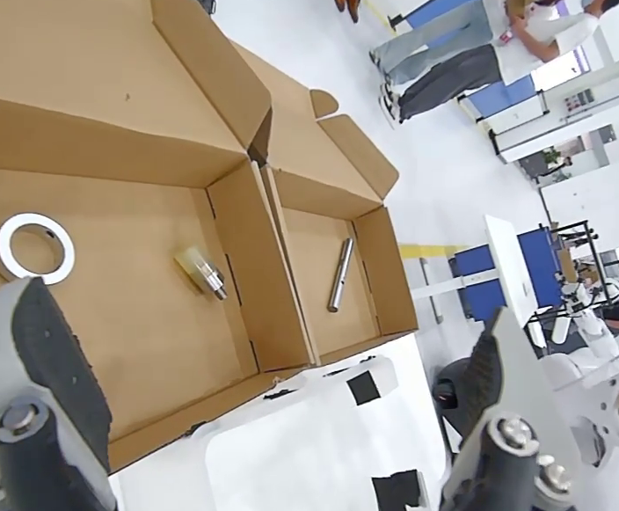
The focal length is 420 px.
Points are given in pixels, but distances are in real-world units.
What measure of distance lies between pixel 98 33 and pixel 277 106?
0.28 metres

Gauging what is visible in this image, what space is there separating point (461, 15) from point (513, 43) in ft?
1.39

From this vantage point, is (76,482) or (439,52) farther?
(439,52)

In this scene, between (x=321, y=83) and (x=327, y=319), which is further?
(x=321, y=83)

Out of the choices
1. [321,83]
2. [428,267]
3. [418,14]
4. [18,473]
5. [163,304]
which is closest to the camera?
[18,473]

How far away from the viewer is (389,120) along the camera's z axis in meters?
3.14

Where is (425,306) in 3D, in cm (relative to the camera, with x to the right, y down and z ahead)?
(72.6, 32.3, 269.9)

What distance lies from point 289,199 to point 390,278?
0.787 ft

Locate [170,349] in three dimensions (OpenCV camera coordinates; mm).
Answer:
(-117, 79, 340)

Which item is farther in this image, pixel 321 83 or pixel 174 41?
pixel 321 83

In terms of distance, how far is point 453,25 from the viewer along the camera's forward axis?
2.80 metres

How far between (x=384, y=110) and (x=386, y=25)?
4.136 ft

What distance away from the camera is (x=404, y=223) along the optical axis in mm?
2728

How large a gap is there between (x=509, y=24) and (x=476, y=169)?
2516 millimetres

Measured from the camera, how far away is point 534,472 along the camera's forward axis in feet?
0.24

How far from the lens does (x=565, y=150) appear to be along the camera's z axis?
558.2 cm

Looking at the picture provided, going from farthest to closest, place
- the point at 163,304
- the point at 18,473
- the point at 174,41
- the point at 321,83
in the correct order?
the point at 321,83
the point at 174,41
the point at 163,304
the point at 18,473

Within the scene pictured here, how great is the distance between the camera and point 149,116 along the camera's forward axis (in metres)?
0.33

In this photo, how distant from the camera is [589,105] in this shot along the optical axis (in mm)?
5018

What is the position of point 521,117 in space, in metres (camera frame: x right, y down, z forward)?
(2.629, -1.707, 5.499)

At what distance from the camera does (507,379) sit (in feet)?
0.32

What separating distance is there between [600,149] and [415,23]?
123.79 inches

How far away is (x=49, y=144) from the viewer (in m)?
0.28
